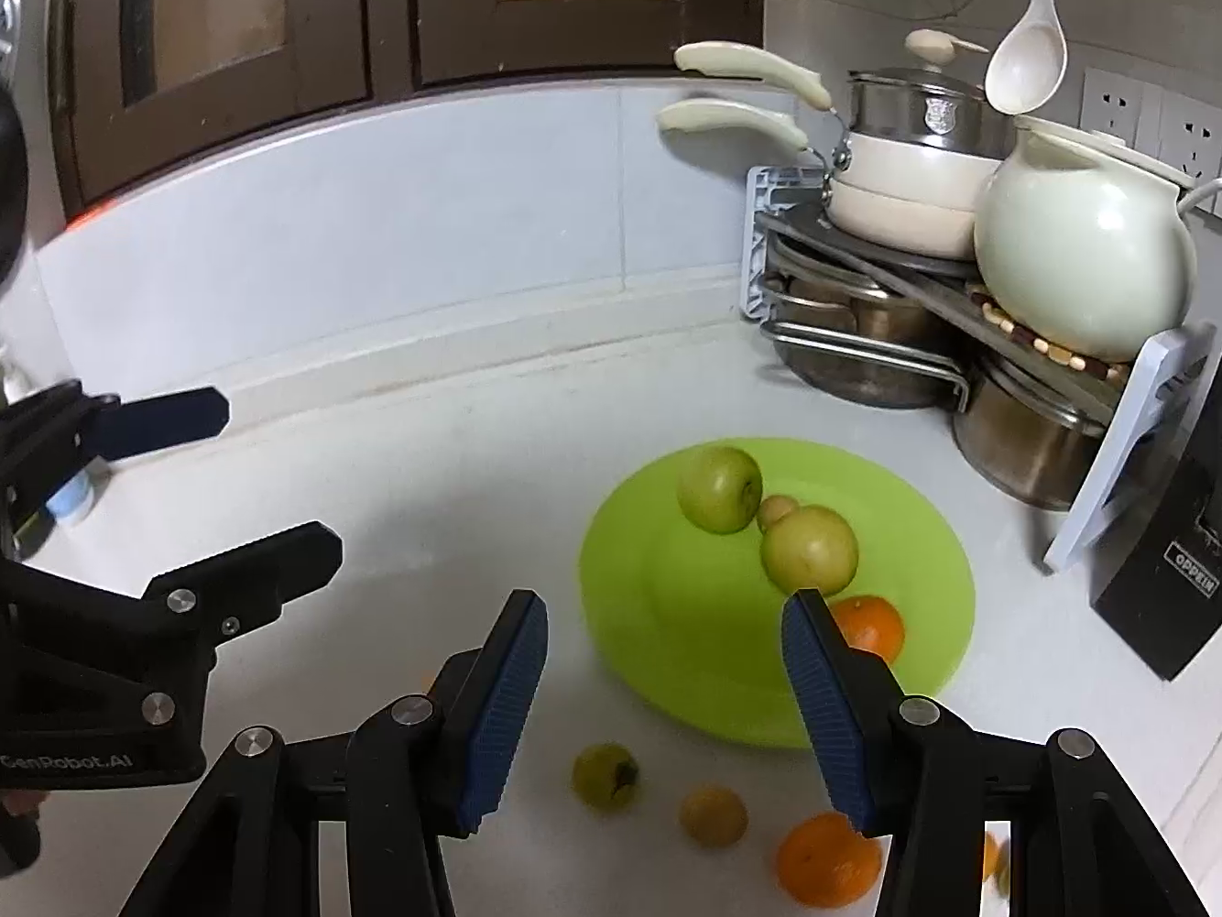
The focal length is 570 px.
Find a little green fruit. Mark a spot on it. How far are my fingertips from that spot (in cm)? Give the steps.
Where the fingertips would meet: pixel (669, 605), depth ~ 12.9 cm
Little green fruit: pixel (719, 491), depth ~ 31.2 cm
Forward = object depth - fingertip depth = 31.2 - 12.9 = 18.3 cm
Right of the fingertips ~ 2.9 cm
Down from the fingertips ~ -1.3 cm
Total distance = sqrt(forward**2 + right**2 + down**2) = sqrt(18.3**2 + 2.9**2 + (-1.3)**2) = 18.6 cm
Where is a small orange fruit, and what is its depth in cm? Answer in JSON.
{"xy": [826, 863], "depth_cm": 15.7}
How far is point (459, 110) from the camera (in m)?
0.378
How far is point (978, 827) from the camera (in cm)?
5.0
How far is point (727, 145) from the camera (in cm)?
48.0
